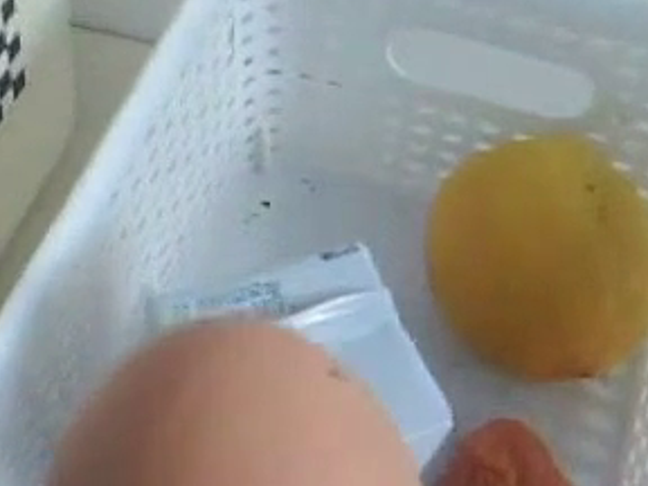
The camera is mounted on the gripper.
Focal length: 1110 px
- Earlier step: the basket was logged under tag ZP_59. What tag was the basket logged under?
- The basket was logged under tag ZP_59.
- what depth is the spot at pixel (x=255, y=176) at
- The spot at pixel (x=255, y=176) sits about 0.344 m away.
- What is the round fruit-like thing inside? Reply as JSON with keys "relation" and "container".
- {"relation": "in", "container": "plastic basket"}
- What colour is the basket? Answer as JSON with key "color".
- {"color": "white"}
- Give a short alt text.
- Yellow round object and white packaging in a basket
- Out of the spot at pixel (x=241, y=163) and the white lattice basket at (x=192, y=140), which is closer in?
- The white lattice basket at (x=192, y=140) is closer.
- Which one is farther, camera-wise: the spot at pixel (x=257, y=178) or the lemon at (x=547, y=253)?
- I think the spot at pixel (x=257, y=178).
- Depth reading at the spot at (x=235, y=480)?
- Looks like 0.095 m.
